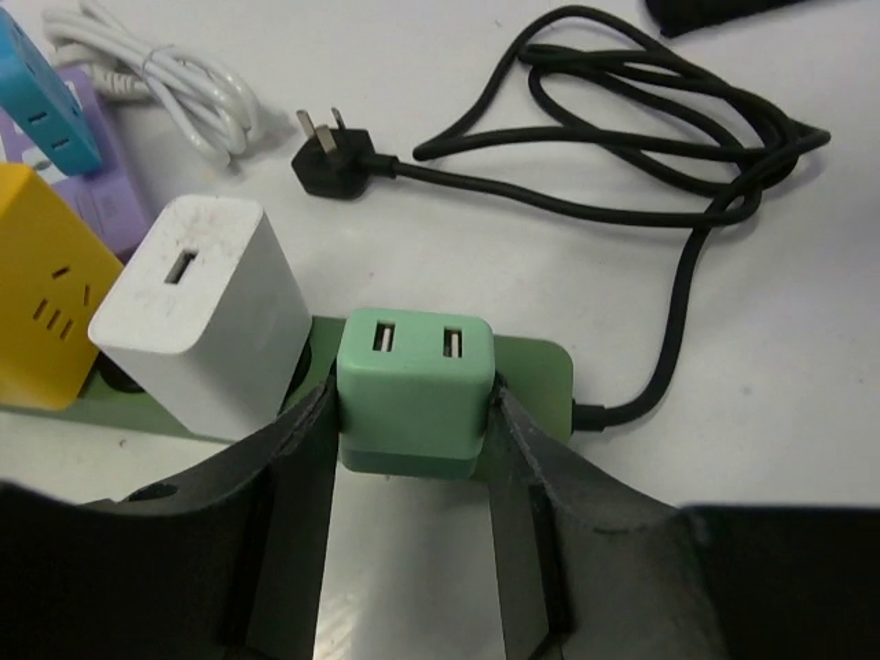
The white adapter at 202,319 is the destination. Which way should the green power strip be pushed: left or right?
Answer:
left
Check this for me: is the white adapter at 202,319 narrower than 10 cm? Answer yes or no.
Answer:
yes
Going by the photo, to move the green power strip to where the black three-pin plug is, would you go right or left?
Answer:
left
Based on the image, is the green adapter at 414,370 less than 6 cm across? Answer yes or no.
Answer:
yes
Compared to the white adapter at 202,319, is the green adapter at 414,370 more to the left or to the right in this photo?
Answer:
right
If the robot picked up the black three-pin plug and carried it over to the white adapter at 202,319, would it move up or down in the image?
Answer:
down
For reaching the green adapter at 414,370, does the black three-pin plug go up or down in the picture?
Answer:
down
